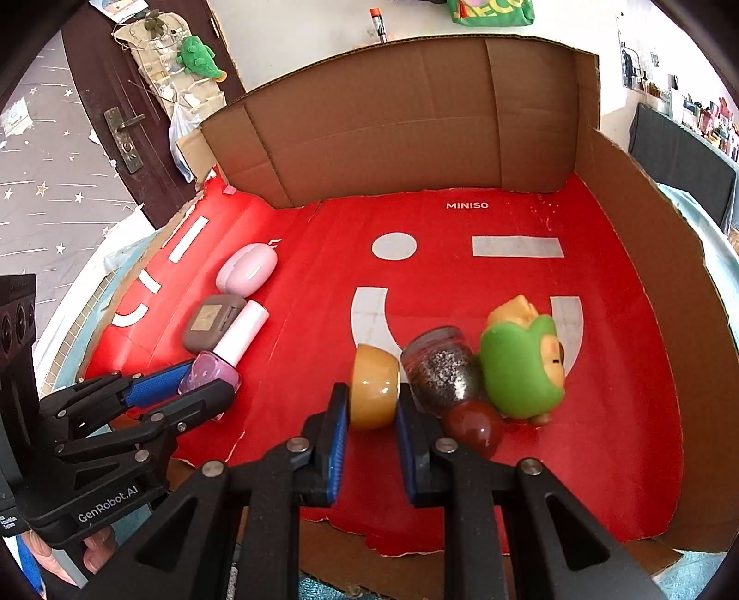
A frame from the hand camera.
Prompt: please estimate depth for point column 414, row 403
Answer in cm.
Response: 10.3

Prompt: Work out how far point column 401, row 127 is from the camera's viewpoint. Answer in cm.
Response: 18.8

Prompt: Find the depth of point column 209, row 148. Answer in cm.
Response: 23.0

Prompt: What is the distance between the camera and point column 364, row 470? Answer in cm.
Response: 11.3

